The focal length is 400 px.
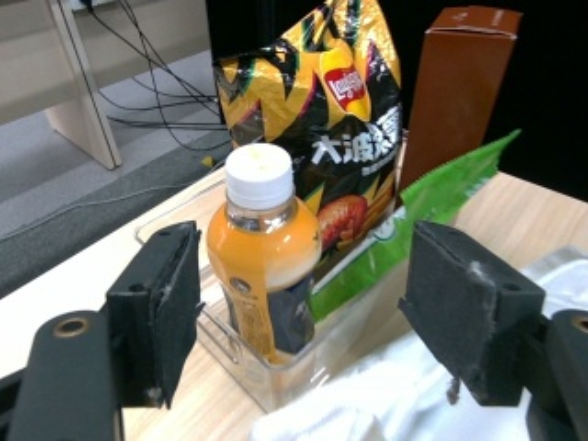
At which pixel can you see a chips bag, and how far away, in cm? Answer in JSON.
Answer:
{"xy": [324, 101], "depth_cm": 25.5}

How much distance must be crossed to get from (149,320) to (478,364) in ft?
0.200

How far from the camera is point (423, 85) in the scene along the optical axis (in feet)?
0.889

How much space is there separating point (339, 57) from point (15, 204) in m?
1.594

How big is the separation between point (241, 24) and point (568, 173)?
1.010 m

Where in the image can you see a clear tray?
(245, 361)

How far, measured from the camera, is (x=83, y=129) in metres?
1.583

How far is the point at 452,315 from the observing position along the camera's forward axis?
8.5cm

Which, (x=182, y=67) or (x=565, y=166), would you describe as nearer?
(x=565, y=166)

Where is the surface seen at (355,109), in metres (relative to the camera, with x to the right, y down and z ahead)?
(0.041, -0.074, 0.270)

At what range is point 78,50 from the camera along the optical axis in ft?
4.219

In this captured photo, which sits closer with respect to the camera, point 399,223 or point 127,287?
point 127,287

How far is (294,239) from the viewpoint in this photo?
0.621ft

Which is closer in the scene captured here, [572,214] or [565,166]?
[572,214]

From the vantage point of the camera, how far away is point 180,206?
30.4 cm

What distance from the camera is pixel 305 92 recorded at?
0.249 meters

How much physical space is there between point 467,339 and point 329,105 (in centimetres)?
20.3

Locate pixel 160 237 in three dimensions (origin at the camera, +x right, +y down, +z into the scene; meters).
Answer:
(-0.031, 0.004, 0.090)

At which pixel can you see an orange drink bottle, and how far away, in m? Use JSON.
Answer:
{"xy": [263, 248], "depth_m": 0.185}

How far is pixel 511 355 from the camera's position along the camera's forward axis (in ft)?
0.243
